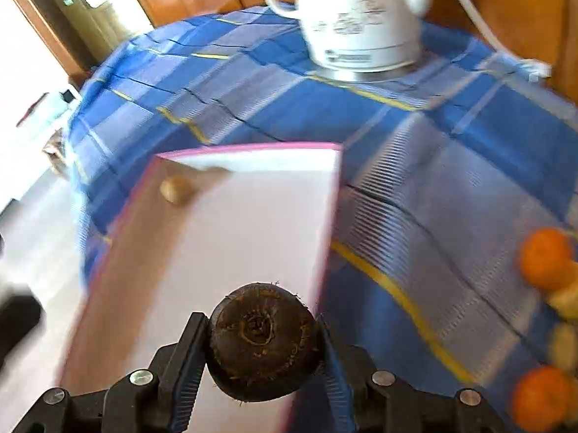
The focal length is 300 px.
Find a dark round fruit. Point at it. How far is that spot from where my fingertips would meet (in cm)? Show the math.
Where the fingertips would meet: pixel (263, 322), depth ≈ 12.9 cm
Dark round fruit: pixel (263, 351), depth ≈ 9.9 cm
Forward = object depth − fingertip depth = 9.9 − 12.9 = -3.0 cm
Right of the fingertips ≈ 0.0 cm
Down from the fingertips ≈ 0.2 cm
Distance = √(forward² + right² + down²) = √((-3.0)² + 0.0² + 0.2²) = 3.0 cm
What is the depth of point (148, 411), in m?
0.066
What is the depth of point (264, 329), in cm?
10.4
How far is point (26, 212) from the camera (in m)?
1.706
